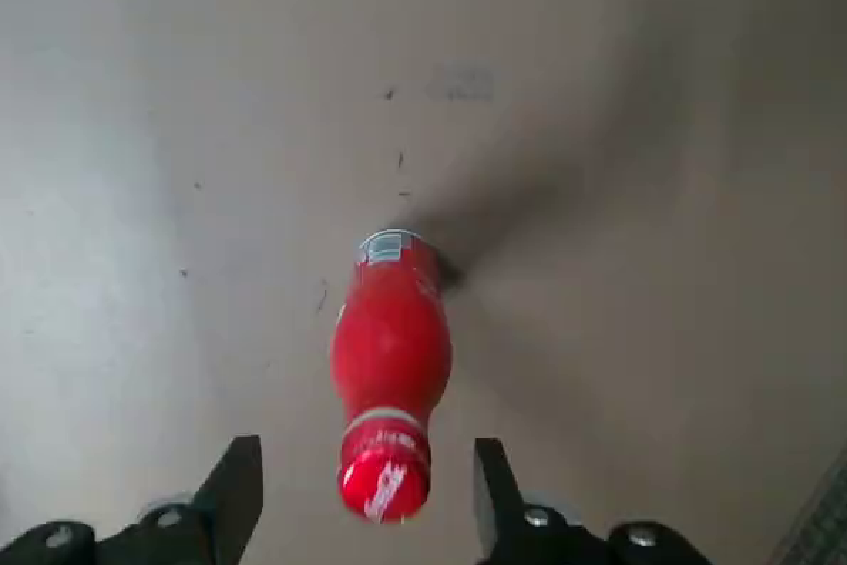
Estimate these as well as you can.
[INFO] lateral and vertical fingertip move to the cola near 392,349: Right: 0.5cm / up: 2.0cm
